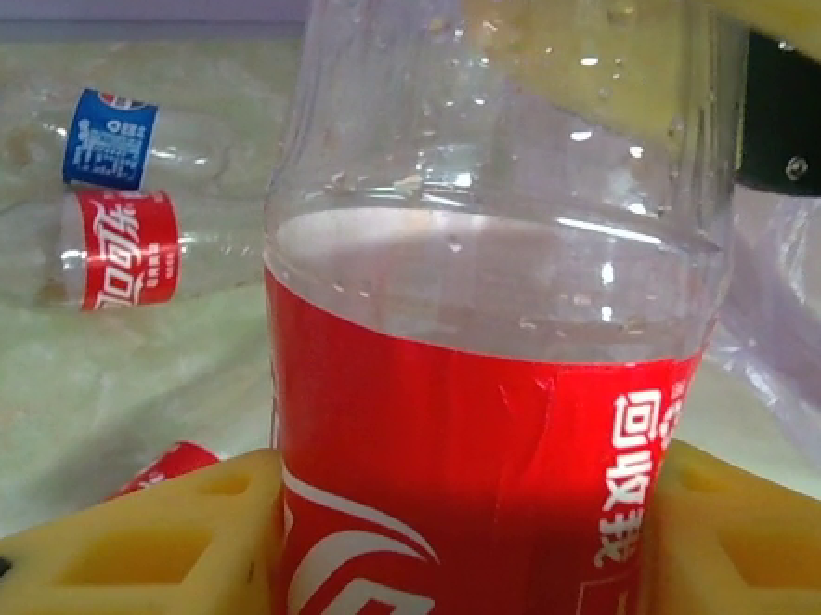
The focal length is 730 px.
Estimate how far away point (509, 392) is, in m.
0.06
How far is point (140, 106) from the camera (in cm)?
42.4
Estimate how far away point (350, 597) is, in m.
0.07
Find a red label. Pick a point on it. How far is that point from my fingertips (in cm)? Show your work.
Where the fingertips would meet: pixel (457, 441), depth ≈ 9.5 cm
Red label: pixel (469, 491), depth ≈ 6.6 cm
Ahead = object depth - fingertip depth = 6.6 - 9.5 = -2.9 cm
Right of the fingertips ≈ 0.1 cm
Down from the fingertips ≈ -0.5 cm
Total distance = √(ahead² + right² + down²) = √((-2.9)² + 0.1² + (-0.5)²) = 2.9 cm
